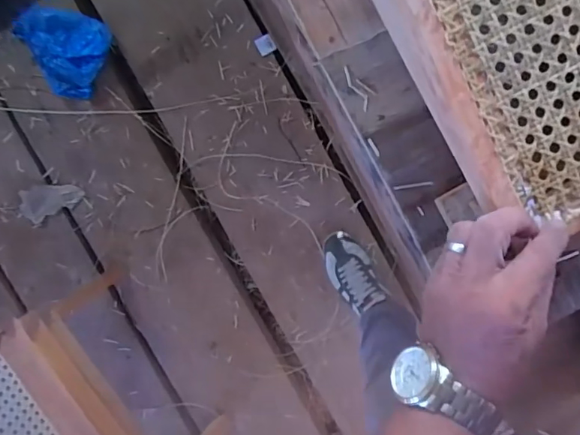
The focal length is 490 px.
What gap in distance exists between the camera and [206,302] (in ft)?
4.047

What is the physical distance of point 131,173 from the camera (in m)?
1.239

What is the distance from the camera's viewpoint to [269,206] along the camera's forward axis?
1211 mm

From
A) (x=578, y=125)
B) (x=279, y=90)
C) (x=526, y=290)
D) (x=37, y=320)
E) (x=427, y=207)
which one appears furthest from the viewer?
(x=279, y=90)

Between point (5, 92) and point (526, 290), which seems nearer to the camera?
point (526, 290)

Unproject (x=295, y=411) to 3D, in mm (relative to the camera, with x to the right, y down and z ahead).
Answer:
(13, 498, 1280)

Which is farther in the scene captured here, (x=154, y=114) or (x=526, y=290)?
(x=154, y=114)

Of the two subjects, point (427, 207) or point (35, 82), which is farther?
point (35, 82)

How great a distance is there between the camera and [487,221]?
1.063 ft

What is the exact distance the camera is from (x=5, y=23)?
118.8 cm

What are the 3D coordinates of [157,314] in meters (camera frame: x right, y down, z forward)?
(-0.326, 0.239, 1.227)

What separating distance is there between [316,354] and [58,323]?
64.9cm

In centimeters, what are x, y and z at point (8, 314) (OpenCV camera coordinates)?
(-42.2, 14.6, 74.8)

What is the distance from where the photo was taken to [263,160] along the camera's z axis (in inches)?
47.63

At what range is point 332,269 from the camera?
1.218 meters

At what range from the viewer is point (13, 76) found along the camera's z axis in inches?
48.62

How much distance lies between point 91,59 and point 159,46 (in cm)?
16.9

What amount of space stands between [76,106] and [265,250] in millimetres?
588

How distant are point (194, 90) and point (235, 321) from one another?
1.896 feet

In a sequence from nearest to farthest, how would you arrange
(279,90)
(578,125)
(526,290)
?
(526,290) → (578,125) → (279,90)

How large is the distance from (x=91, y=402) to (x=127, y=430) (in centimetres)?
8.8

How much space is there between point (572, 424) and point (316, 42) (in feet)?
1.482

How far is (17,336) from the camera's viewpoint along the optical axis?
755 mm
